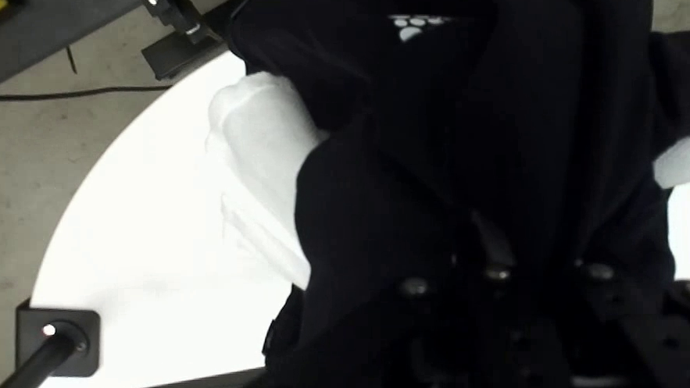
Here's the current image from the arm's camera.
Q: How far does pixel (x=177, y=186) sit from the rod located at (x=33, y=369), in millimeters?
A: 233 mm
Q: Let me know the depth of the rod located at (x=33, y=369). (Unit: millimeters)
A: 630 mm
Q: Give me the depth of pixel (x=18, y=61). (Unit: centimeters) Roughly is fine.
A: 51 cm
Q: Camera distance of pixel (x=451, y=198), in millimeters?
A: 158 mm
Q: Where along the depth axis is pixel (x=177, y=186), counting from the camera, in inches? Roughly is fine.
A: 27 in
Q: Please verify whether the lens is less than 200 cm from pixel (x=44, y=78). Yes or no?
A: Yes
